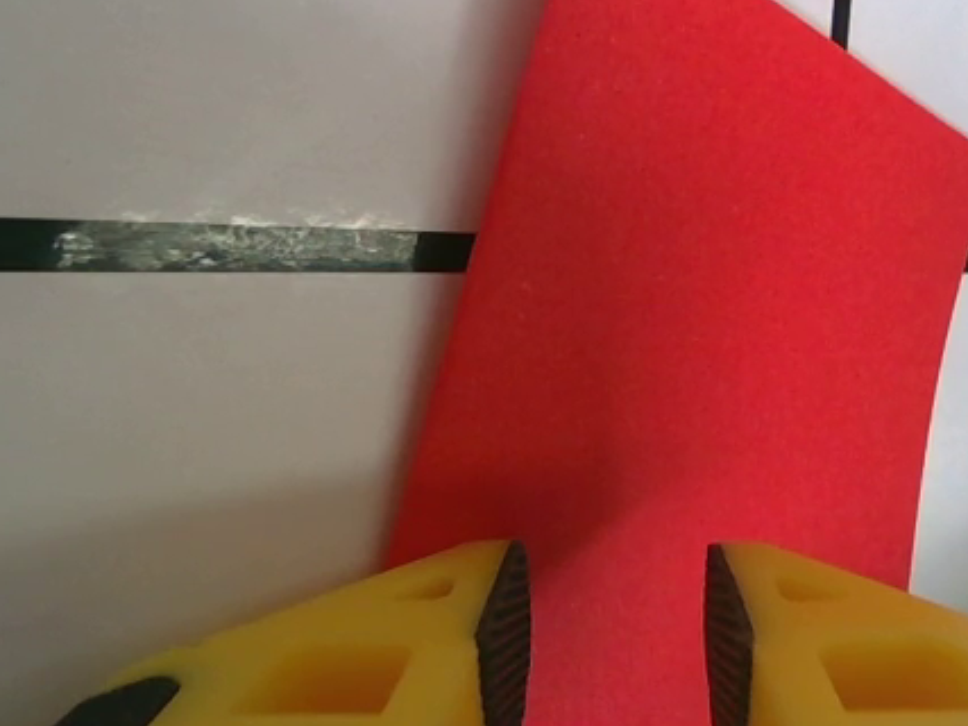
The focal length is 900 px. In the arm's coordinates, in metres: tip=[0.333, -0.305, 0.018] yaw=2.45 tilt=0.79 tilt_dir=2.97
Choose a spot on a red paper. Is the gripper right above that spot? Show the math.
Red paper: at (701, 341)
Going straight down, the gripper lands at: (564, 554)
Error right in the picture ≈ 0.021 m
Error up in the picture ≈ 0.022 m
Picture right, in the arm's axes = (cos(yaw), sin(yaw)) = (cos(2.45), sin(2.45)) = (-0.770, 0.638)
Picture up, in the arm's axes = (-sin(yaw), cos(yaw)) = (-0.638, -0.770)
Move = error right × picture right + error up × picture up = 0.021 × (-0.770, 0.638) + 0.022 × (-0.638, -0.770) = (-0.030, -0.004) m
New position = tip + move = (0.333, -0.305) + (-0.030, -0.004) = (0.303, -0.309) m
Distance to move = √((-0.030)² + (-0.004)²) = 0.030 m
Lined up (within 0.02 m)? 0.030 ≥ 0.02, so no
